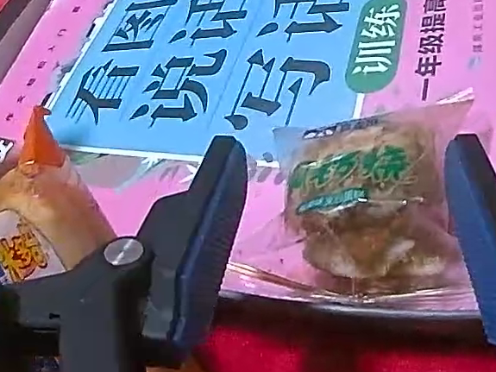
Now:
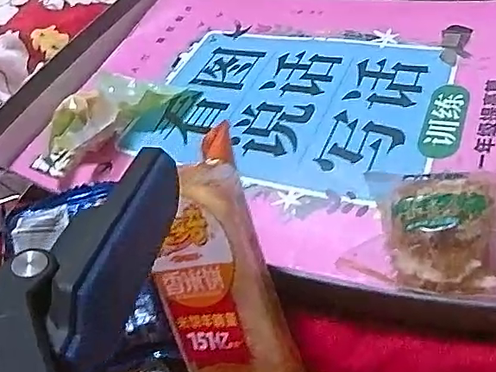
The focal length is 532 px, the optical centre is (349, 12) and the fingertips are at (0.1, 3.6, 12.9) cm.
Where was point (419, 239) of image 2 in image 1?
[318, 224]
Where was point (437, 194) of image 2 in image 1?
[341, 155]
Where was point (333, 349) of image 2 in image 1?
[246, 369]
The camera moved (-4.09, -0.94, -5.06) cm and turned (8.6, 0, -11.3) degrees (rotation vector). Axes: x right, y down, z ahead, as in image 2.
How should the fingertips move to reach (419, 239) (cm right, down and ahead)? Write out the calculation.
Same point in image 1: (318, 224)
Lens distortion: large, but it mostly cancels out here
With the camera's turn undone = (318, 224) rotated by (-8.6, 0, 11.3) degrees = (263, 311)
Disparity in x = 263 - 419 = -156 px
Pixels from centre = 263 - 349 = -86 px
Depth = (focal length * move right - pixels from centre * move ahead) / disparity = (532 * (-4.09) - (-86) * (-5.06)) / (-156) = (-2175.88 - 435.16) / (-156) = -2611.04 / (-156) = 16.7 cm
Right of the camera ~ 2.4 cm
Down from the camera ~ 7.7 cm
Offset = (right, down, depth) - fingertips = (2.4, 7.7, 16.7) - (0.1, 3.6, 12.9) = (2.3, 4.1, 3.8) cm
Is that point where the fingertips would close? no
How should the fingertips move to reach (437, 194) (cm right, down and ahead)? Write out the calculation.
Same point in image 1: (341, 155)
Lens distortion: large, but it mostly cancels out here
With the camera's turn undone = (341, 155) rotated by (-8.6, 0, 11.3) degrees = (303, 240)
Disparity in x = 303 - 437 = -134 px
Pixels from centre = 303 - 349 = -46 px
Depth = (focal length * move right - pixels from centre * move ahead) / disparity = (532 * (-4.09) - (-46) * (-5.06)) / (-134) = (-2175.88 - 232.76) / (-134) = -2408.64 / (-134) = 18.0 cm
Right of the camera ~ 3.2 cm
Down from the camera ~ 6.5 cm
Offset = (right, down, depth) - fingertips = (3.2, 6.5, 18.0) - (0.1, 3.6, 12.9) = (3.1, 2.9, 5.1) cm
Is that point where the fingertips would close? no
